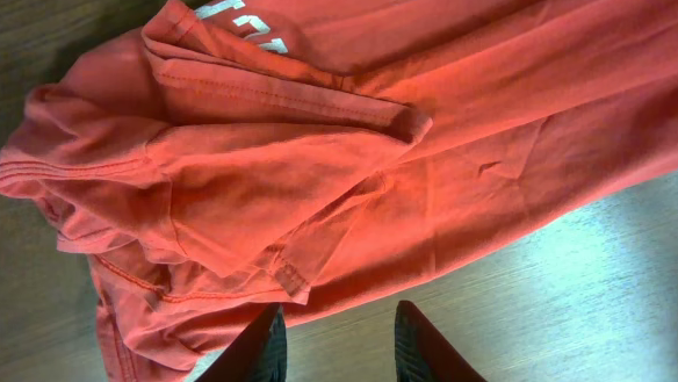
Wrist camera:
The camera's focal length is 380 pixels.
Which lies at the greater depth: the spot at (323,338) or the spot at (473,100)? The spot at (323,338).
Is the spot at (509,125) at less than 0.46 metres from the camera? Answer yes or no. Yes.
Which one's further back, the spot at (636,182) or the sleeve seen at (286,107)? The spot at (636,182).
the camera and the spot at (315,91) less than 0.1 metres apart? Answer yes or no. No.
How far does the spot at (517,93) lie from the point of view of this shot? 0.210 metres.
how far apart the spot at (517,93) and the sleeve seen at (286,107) 0.130 metres.
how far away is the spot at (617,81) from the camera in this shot 0.210 metres.
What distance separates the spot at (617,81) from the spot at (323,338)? 0.265 metres.
